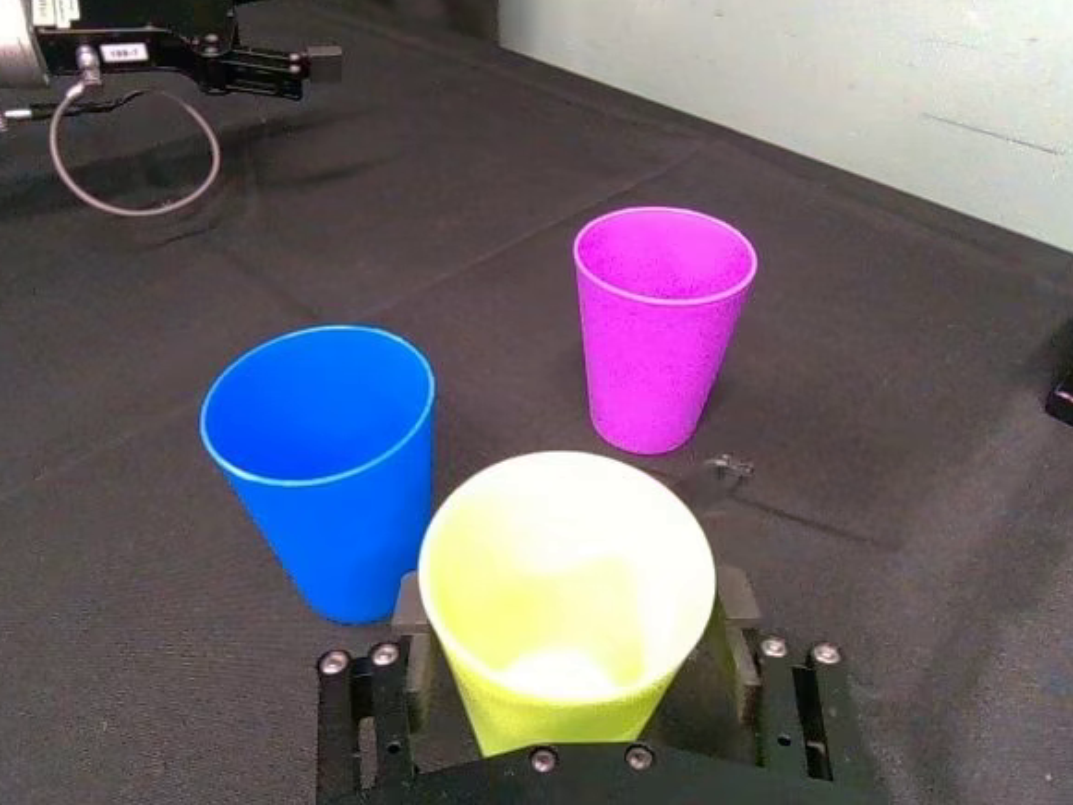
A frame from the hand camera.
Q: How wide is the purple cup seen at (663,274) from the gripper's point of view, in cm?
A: 5.4 cm
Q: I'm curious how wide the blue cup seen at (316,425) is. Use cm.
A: 5.6 cm
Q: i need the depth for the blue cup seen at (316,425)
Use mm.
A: 241 mm
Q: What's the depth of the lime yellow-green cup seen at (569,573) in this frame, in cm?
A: 18.5 cm
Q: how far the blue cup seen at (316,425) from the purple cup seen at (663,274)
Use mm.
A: 149 mm
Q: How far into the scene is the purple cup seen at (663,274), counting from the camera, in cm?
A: 29.7 cm
